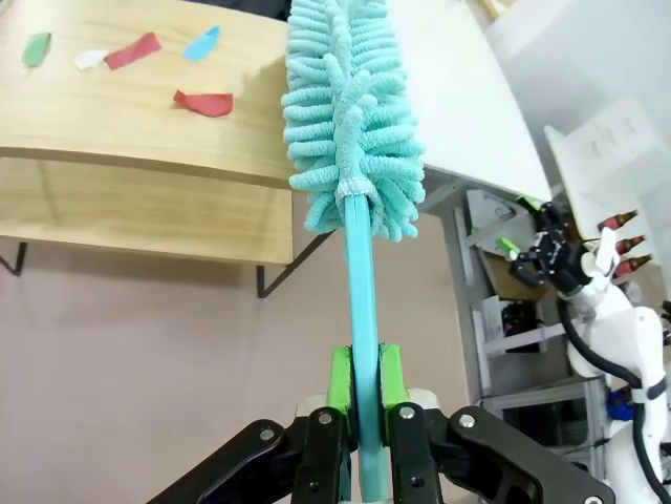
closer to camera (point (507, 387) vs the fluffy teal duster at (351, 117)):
The fluffy teal duster at (351, 117)
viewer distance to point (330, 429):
9.6 cm
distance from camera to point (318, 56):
15.9 cm
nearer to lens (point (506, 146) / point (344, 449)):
Point (344, 449)
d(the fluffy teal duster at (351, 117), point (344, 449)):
11.4 cm
